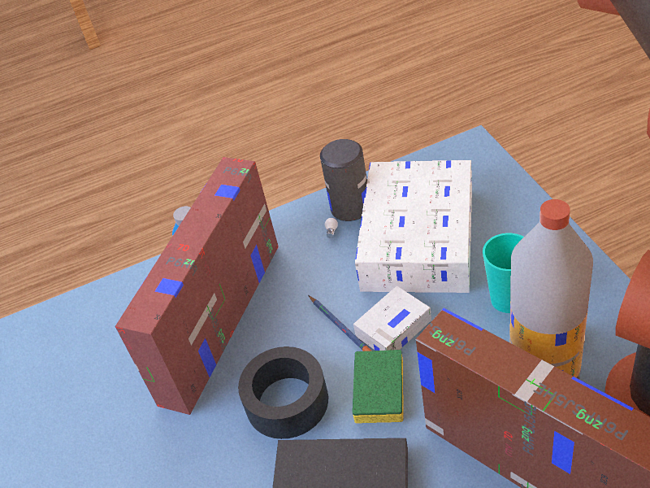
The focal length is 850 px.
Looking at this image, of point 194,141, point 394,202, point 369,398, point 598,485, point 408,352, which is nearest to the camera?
point 598,485

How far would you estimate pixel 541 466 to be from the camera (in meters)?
0.936

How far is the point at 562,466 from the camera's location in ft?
2.968

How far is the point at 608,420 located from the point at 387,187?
56.1 cm

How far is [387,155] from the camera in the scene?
2383 mm

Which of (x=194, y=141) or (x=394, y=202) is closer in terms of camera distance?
(x=394, y=202)

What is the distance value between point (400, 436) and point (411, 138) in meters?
1.456

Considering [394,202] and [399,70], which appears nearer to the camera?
[394,202]

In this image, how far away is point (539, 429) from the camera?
88.9 cm

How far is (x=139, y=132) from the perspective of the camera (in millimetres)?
2633

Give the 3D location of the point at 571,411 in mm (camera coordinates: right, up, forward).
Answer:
(248, -169, 853)

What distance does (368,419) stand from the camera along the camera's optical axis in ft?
3.571

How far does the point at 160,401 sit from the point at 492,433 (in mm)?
452

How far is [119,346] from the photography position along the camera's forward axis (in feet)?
4.097

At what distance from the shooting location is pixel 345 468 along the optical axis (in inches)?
40.32

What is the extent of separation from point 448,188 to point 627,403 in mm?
418

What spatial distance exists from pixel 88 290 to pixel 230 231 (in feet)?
1.006

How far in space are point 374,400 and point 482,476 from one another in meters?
0.162

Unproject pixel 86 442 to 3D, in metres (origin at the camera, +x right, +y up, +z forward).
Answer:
(-0.321, -0.267, 1.141)

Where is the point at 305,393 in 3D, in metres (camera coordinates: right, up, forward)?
(-0.024, -0.191, 1.085)

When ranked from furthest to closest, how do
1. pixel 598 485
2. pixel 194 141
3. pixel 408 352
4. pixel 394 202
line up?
pixel 194 141 > pixel 394 202 > pixel 408 352 > pixel 598 485

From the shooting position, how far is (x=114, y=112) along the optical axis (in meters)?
2.724
